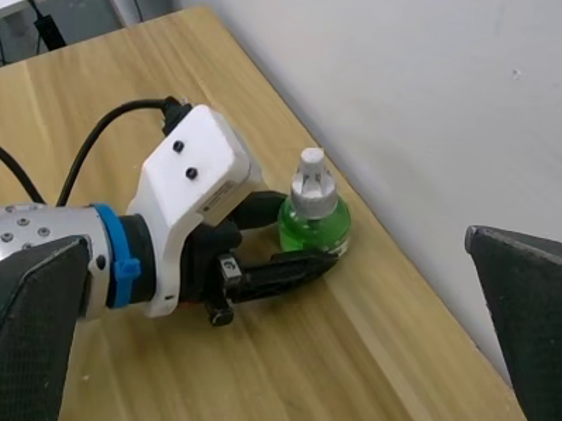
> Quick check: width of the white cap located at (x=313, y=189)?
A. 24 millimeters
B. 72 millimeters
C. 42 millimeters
A.
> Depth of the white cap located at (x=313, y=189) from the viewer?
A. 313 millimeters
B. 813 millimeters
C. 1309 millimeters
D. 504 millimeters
A.
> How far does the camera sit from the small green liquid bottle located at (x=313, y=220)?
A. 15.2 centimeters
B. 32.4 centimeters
B.
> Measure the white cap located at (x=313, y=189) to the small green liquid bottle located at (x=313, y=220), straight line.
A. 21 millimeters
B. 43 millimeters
A.
